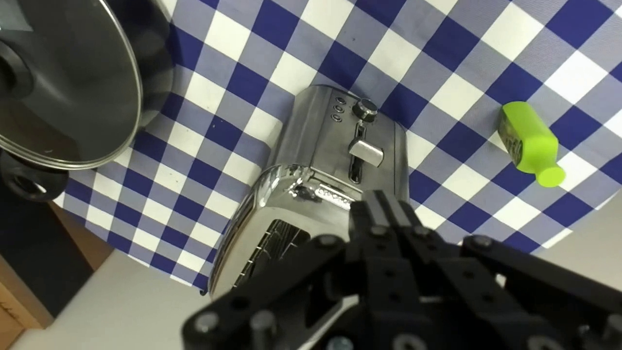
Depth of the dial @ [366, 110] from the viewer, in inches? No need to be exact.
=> approx. 15 inches
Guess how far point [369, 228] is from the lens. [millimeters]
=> approx. 131 millimeters
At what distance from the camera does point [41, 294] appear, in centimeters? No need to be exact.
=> approx. 85 centimeters
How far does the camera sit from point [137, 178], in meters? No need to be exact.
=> approx. 0.56 meters
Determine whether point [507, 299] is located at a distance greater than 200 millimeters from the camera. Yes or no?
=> no
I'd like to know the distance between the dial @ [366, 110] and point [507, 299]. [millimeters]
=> approx. 304 millimeters
